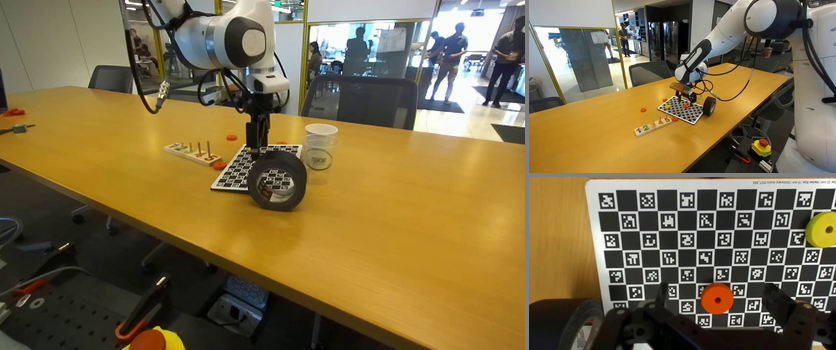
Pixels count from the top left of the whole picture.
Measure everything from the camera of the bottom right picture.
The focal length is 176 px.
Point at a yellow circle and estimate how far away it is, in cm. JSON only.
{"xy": [823, 230], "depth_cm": 17.7}
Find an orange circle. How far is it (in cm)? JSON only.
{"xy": [717, 298], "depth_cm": 20.2}
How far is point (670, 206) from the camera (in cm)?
17.7
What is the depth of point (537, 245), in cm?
19.1
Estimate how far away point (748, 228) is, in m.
0.185
